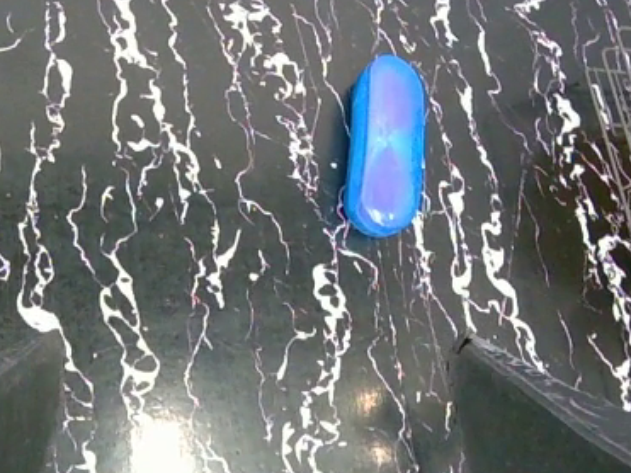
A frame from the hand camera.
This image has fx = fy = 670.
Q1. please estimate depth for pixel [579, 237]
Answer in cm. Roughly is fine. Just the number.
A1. 66

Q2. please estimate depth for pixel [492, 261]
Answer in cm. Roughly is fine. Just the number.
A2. 61

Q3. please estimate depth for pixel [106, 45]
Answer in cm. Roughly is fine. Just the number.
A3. 51

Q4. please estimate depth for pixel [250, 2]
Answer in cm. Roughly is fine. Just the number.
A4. 58

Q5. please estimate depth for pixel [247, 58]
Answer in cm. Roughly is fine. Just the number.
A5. 56

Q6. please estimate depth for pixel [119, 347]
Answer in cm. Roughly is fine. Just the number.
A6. 45

